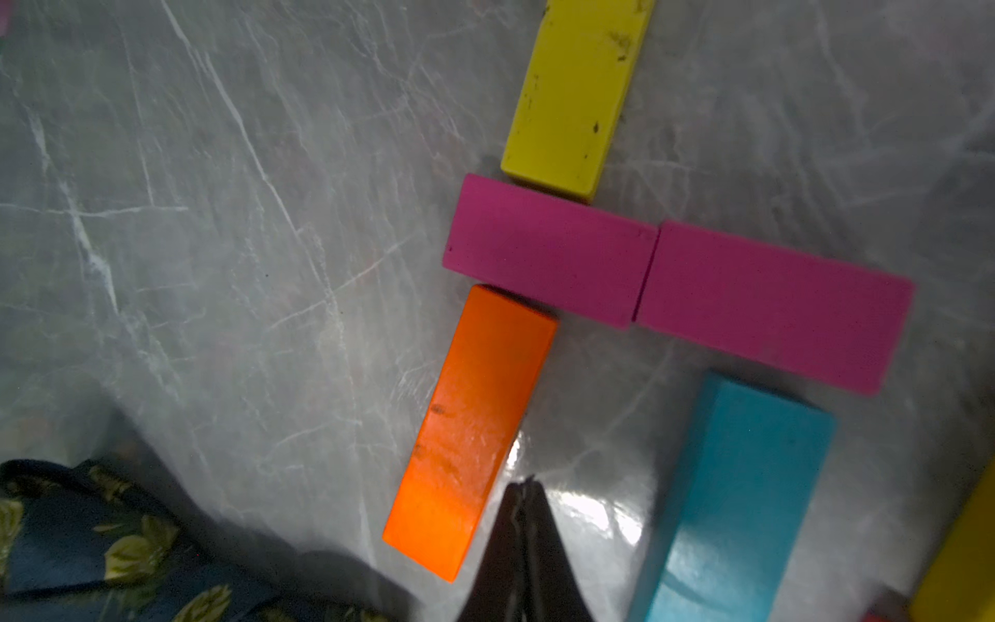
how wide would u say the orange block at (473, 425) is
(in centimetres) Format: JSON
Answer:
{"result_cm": 2.9}
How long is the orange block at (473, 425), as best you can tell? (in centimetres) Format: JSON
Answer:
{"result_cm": 8.8}
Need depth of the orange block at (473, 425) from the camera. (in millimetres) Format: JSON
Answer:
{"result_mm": 110}
